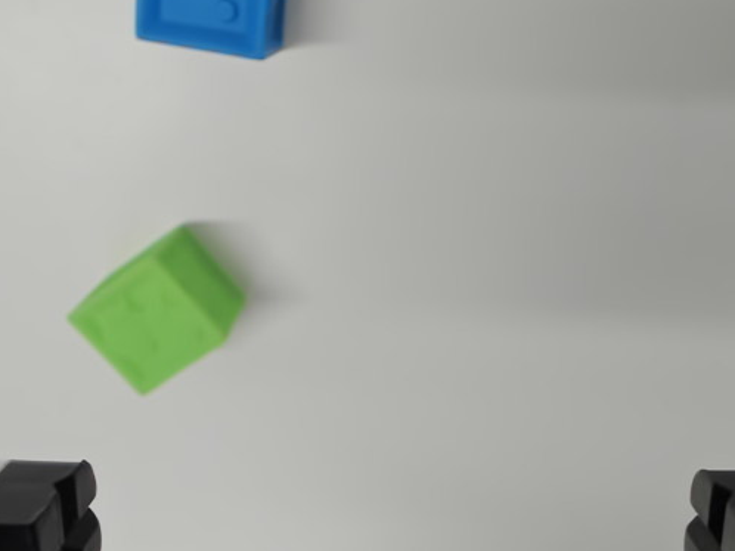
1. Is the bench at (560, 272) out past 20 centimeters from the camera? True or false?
True
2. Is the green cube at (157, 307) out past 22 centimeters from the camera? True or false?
True
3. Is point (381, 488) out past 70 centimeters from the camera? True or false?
False
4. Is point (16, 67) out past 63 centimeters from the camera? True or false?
False
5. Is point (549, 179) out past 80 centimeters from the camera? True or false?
False
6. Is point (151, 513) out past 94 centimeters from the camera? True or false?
False
